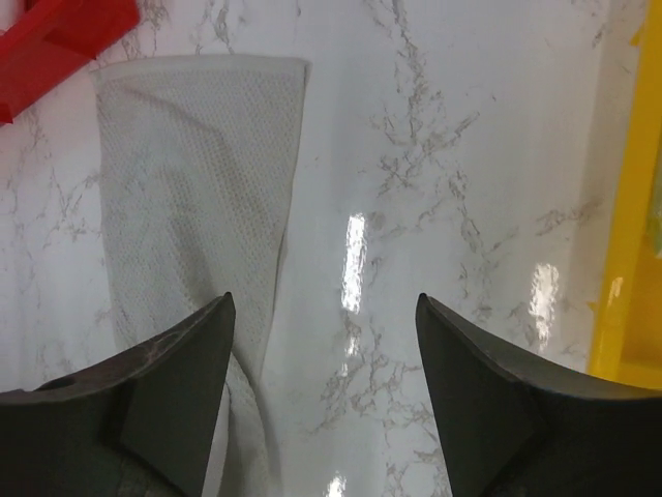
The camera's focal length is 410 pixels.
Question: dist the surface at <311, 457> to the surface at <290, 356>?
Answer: It comes to 8.6 centimeters.

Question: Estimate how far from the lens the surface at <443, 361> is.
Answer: It's about 11.2 centimeters away.

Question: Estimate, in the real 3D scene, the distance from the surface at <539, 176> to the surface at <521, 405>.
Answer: Best guess: 22.5 centimeters.

